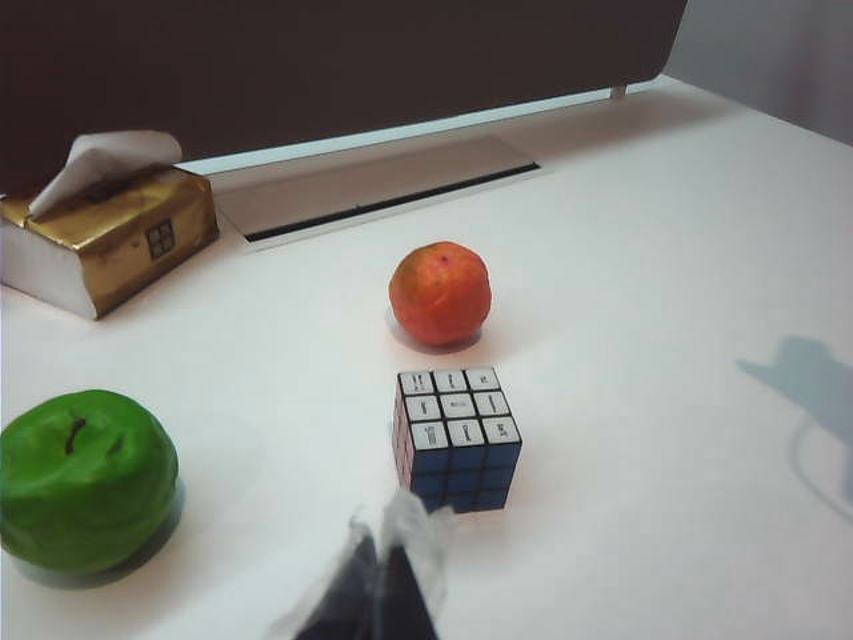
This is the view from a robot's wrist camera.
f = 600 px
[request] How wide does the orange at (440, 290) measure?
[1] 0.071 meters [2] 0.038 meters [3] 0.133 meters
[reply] [1]
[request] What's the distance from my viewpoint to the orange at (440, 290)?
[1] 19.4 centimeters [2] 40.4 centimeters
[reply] [2]
